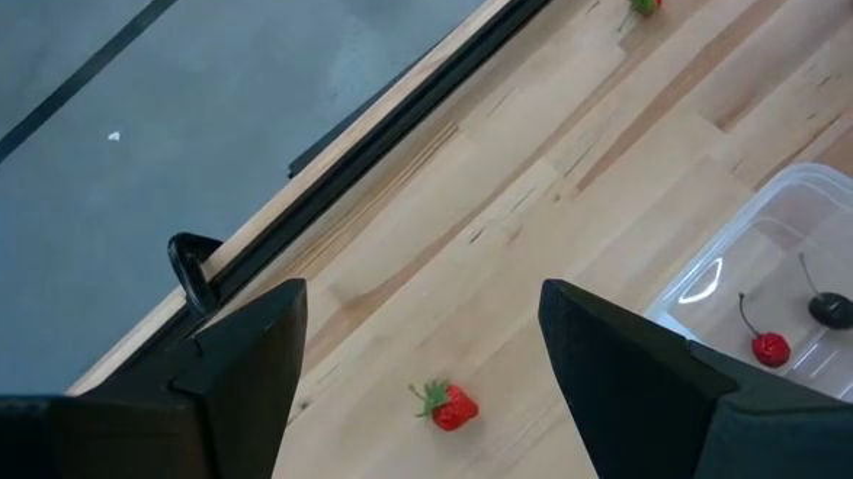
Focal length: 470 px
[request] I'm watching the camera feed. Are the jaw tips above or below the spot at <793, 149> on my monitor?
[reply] Below.
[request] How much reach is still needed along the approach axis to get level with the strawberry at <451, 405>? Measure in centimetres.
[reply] 18.2 cm.
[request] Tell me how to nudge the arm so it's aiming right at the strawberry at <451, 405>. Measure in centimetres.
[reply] Right: 3.3 cm and down: 19.0 cm.
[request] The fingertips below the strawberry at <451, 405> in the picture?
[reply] No.
